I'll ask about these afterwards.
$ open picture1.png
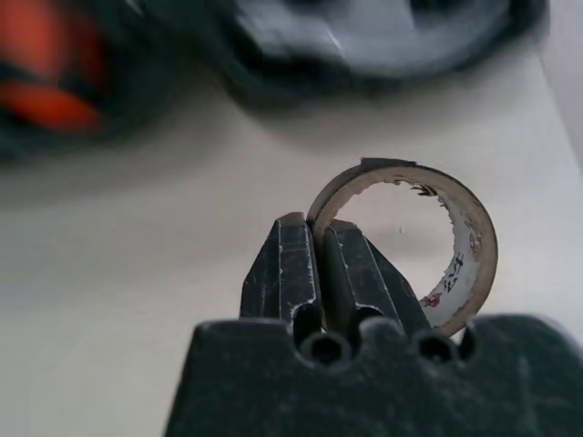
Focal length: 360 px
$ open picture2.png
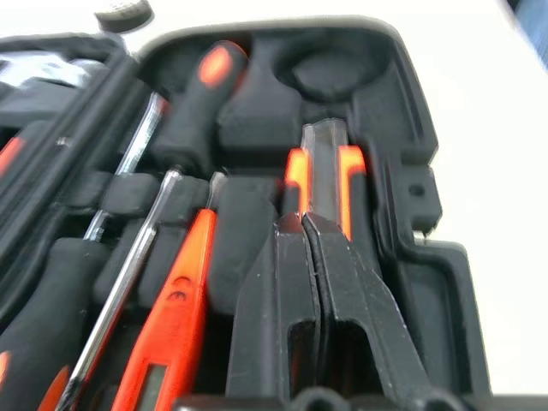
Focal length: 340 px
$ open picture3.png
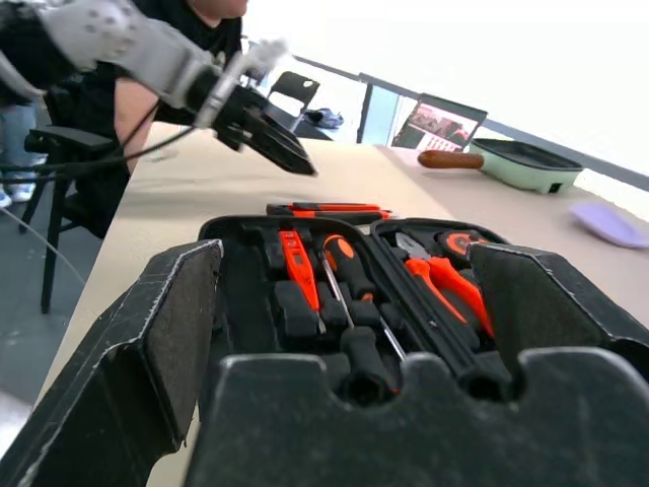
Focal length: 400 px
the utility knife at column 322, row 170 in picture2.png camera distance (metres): 0.12
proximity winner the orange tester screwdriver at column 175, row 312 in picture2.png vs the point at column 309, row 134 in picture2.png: orange tester screwdriver at column 175, row 312 in picture2.png
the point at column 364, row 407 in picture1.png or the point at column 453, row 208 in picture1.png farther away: point at column 453, row 208 in picture1.png
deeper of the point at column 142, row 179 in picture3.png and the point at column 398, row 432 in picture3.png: point at column 142, row 179 in picture3.png
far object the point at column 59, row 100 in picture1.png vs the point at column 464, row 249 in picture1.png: point at column 59, row 100 in picture1.png
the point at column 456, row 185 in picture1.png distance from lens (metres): 0.09
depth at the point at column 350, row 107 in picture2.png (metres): 0.14
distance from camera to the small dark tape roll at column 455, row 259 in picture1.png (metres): 0.10
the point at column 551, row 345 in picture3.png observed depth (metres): 0.07
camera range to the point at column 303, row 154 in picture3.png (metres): 0.41
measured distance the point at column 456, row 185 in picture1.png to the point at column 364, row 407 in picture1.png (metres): 0.06
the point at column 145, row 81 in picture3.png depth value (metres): 0.34
